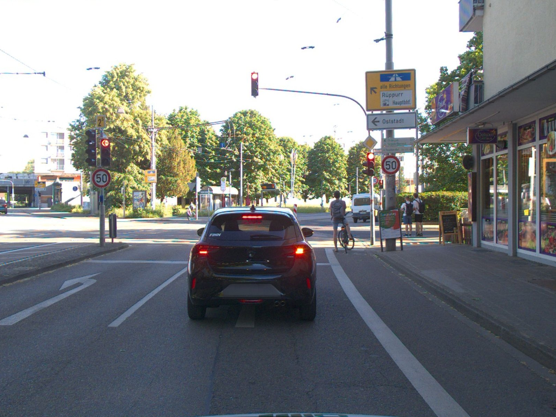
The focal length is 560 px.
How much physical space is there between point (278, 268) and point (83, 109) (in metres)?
54.5

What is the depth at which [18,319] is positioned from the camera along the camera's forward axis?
284 inches

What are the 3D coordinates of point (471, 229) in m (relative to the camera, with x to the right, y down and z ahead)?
(6.31, 0.65, 18.37)

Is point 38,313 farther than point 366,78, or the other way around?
point 366,78

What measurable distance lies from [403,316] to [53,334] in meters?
4.52

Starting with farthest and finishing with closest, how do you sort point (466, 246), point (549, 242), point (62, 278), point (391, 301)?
point (466, 246)
point (549, 242)
point (62, 278)
point (391, 301)

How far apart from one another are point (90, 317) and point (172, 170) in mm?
57258

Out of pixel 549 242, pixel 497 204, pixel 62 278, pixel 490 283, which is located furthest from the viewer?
pixel 497 204

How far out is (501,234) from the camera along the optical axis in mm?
15073

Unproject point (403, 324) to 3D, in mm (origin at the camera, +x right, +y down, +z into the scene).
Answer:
(1602, 1413, 7171)

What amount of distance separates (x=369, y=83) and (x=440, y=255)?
5931mm

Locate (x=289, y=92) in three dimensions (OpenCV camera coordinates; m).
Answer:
(0.42, -4.09, 20.65)

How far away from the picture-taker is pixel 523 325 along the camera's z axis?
6633 mm

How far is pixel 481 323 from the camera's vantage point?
24.1 feet

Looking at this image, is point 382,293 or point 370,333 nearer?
point 370,333

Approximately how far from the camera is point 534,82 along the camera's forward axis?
923 centimetres

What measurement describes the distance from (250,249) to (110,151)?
2186 inches

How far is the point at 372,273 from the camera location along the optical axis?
12172 mm

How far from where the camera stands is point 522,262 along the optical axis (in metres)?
12.4

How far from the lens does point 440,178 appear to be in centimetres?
4342

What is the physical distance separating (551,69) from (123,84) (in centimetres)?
5803

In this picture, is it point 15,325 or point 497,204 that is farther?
point 497,204

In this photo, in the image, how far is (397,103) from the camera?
17.5 meters
